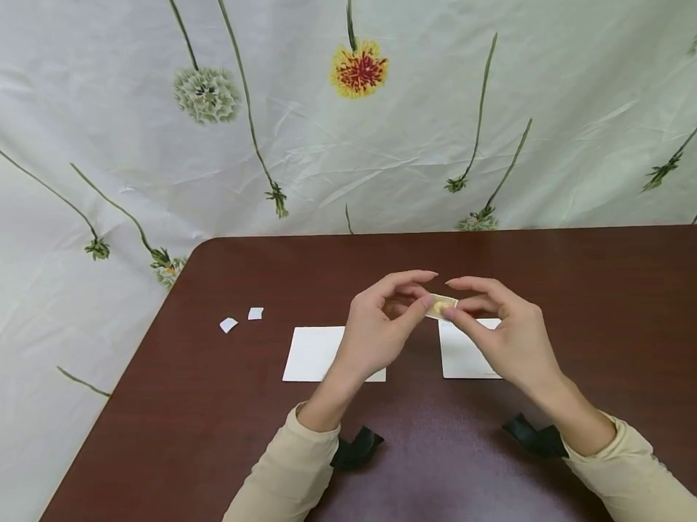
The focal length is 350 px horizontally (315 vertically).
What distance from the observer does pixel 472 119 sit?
42.9 centimetres

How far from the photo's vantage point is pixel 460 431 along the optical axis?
419mm

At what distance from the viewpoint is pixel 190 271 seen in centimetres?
68.4

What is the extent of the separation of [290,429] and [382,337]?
0.122 meters

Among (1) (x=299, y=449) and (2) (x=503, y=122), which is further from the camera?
(2) (x=503, y=122)

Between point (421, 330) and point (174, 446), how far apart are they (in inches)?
14.24

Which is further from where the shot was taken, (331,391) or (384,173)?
(384,173)

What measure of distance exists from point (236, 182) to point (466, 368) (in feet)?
1.569

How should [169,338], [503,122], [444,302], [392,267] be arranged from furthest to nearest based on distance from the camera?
[392,267], [169,338], [503,122], [444,302]

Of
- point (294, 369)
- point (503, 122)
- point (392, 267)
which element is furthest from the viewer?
point (392, 267)

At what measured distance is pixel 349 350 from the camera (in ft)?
1.024

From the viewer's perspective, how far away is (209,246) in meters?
0.739

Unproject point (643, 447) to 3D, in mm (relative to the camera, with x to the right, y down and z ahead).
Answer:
(248, 174, 273)

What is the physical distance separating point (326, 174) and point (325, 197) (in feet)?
0.184

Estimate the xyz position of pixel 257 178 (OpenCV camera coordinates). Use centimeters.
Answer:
(-14.8, -15.0, 59.3)

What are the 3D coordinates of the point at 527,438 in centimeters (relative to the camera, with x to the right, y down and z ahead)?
(17.8, 19.6, 33.3)

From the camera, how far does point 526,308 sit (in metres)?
0.293

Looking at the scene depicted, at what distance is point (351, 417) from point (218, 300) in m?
0.314

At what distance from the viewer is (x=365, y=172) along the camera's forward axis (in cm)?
53.0

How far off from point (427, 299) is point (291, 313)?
0.990 ft

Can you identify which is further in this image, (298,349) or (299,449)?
(298,349)

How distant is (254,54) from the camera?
1.378 feet

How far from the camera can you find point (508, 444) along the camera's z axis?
40.2cm
